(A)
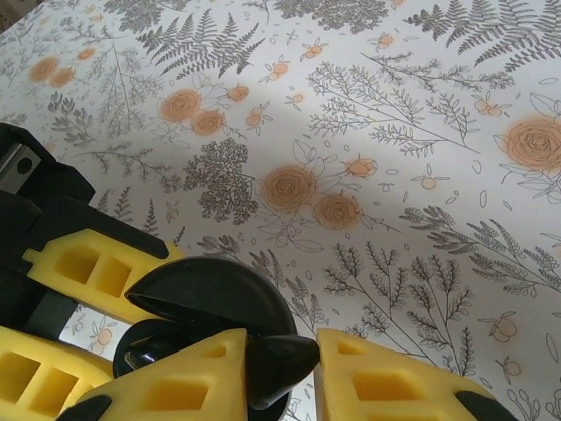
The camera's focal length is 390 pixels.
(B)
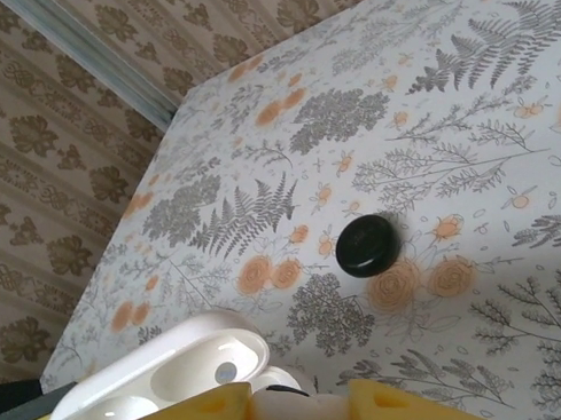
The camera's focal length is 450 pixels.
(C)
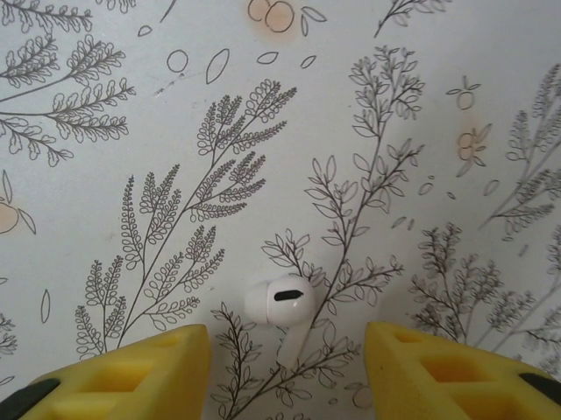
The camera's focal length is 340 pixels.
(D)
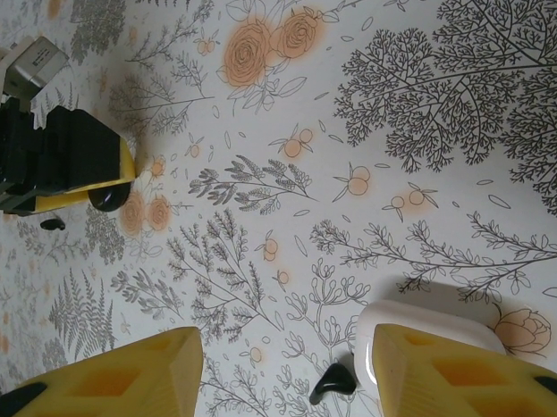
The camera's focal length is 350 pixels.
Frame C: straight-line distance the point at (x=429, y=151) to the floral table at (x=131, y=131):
93 mm
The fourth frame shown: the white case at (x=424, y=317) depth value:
142 mm
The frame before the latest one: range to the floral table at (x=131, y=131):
100 mm
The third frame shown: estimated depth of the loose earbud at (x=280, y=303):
109 mm
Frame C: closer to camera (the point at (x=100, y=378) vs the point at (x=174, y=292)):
The point at (x=100, y=378)
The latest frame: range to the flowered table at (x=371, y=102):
176 mm
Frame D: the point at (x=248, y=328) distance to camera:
223 mm
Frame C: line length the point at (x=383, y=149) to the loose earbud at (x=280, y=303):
59 mm
